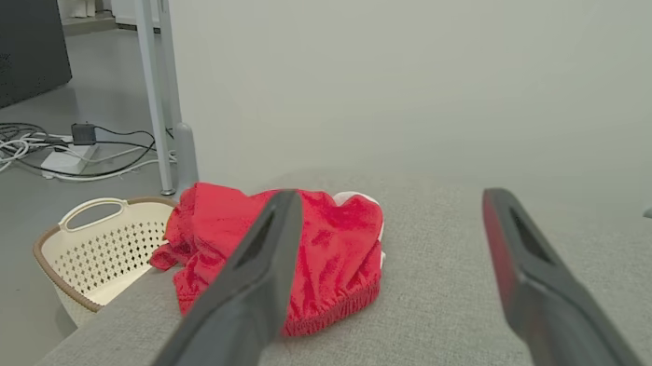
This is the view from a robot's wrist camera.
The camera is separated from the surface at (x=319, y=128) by 948 mm.
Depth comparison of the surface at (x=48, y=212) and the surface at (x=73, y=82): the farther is the surface at (x=73, y=82).
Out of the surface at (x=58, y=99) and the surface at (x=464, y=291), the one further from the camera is the surface at (x=58, y=99).
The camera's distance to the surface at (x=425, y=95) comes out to 825 mm.
